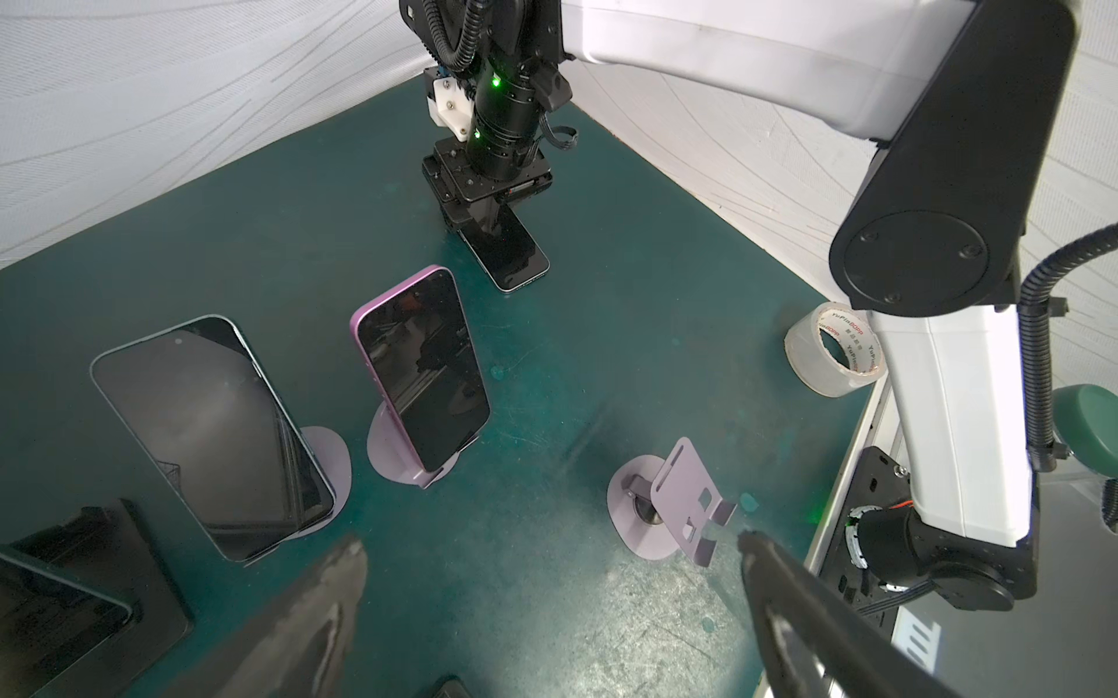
**If an object at the centre and the tape roll at pixel (832, 318) were listed from left to right, would the tape roll at pixel (832, 318) be listed before or after the centre object?**
After

**To shift the view from the tape roll at pixel (832, 318) toward the purple phone at pixel (409, 328), should the camera pan left or right?**
Left

